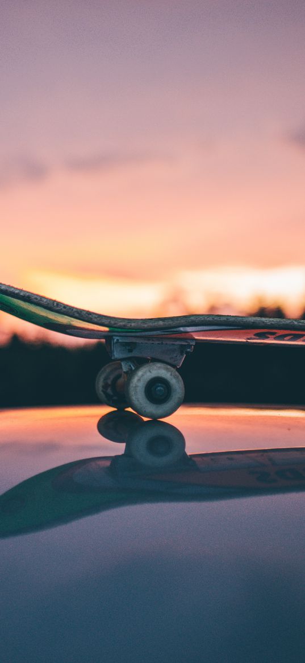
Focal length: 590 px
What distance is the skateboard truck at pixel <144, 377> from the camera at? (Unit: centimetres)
The skateboard truck at pixel <144, 377> sits about 51.8 centimetres away.
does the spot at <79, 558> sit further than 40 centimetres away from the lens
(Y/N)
N
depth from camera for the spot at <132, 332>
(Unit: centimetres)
Maybe 53.1 centimetres.
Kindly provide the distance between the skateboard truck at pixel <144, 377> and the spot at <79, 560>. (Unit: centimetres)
approx 27.7 centimetres
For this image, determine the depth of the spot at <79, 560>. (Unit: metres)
Depth: 0.248 metres.
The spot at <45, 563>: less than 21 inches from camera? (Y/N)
Y
